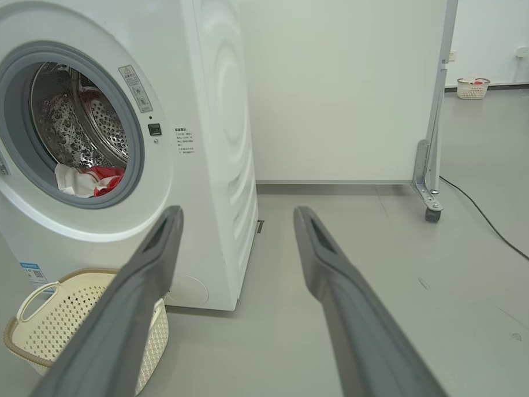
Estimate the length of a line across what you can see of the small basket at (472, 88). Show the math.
Real size ≈ 25.6 cm
Edges: (457, 88), (487, 88)
Size in the image = 487 - 457 = 30 px
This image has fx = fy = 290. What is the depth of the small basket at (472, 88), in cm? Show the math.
Distance = focal length · real size / size in the image = 290 · 25.6 / 30 = 247.5 cm
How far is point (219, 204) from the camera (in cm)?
56.9
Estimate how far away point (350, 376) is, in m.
0.066
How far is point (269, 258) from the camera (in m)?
0.890
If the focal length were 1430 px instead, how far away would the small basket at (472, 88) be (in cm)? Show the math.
Distance = focal length · real size / size in the image = 1430 · 25.6 / 30 = 1220.3 cm
